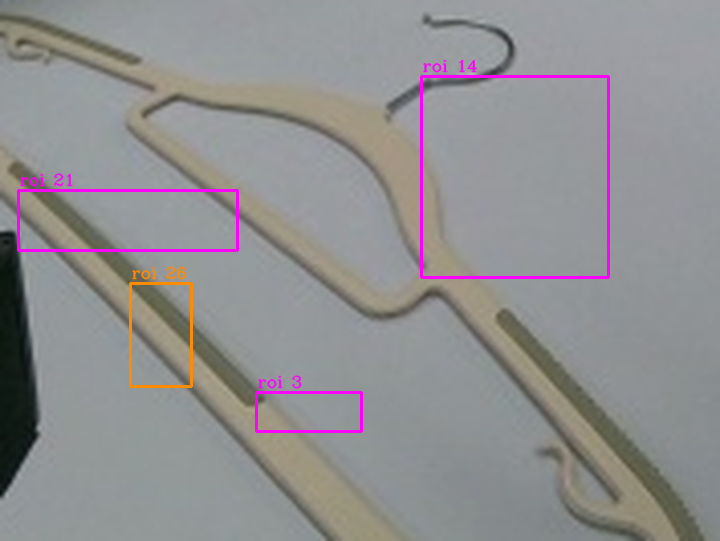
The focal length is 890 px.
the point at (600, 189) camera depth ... 31.0 cm
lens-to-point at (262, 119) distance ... 35.0 cm
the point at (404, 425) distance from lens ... 24.9 cm
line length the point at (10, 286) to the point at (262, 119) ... 27.0 cm
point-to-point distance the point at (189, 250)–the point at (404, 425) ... 10.1 cm
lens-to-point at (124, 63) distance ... 37.9 cm
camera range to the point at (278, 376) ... 26.3 cm
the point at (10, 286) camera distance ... 8.7 cm
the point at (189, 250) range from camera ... 30.2 cm
